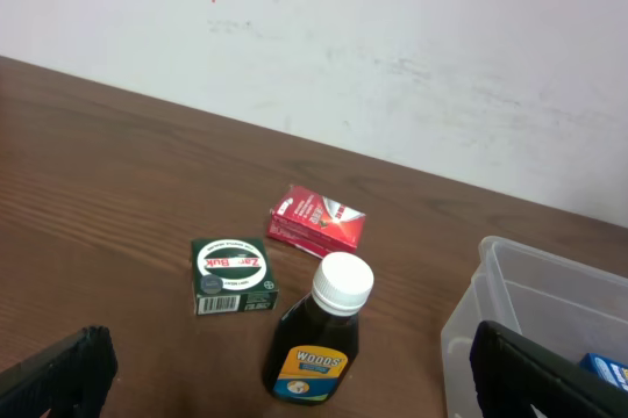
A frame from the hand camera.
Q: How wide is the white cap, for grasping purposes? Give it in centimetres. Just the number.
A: 2.9
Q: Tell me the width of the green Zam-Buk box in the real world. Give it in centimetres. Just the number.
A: 6.1
